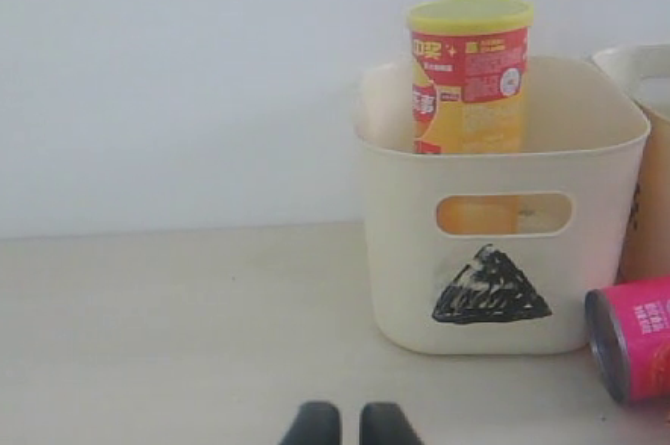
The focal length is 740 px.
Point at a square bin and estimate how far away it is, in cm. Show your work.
Position in the image: (493, 286)
Opposite edges: (366, 205), (629, 205)
Size in the image = 629 - 366 = 263 px
Actual size ≈ 15.6 cm
Distance = focal length · actual size / size in the image = 740 · 15.6 / 263 = 43.9 cm
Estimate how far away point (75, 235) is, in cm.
69.3
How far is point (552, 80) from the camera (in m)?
0.602
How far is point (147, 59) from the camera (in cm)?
61.4
